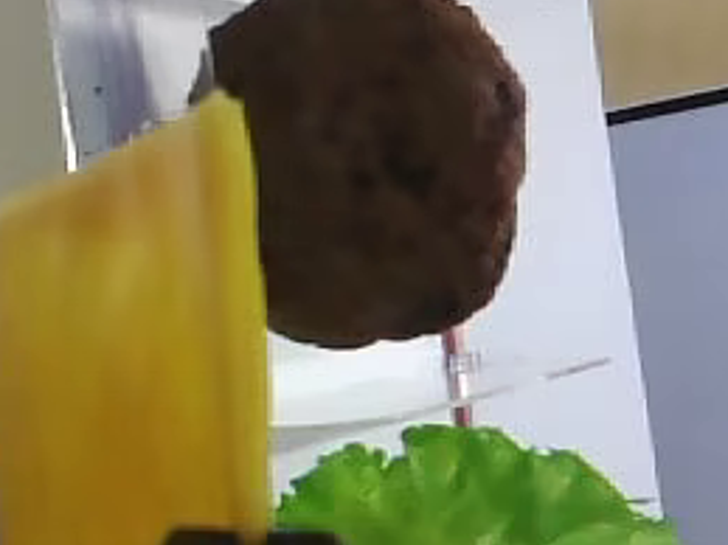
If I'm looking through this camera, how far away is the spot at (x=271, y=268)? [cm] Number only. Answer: 32.6
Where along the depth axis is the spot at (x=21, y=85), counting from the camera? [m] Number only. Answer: 0.276
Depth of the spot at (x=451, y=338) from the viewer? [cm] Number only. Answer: 47.2
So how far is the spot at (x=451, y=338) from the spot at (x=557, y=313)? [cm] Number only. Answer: 9.9
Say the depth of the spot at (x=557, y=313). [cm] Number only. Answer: 55.9
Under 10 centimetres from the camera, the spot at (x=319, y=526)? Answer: No.
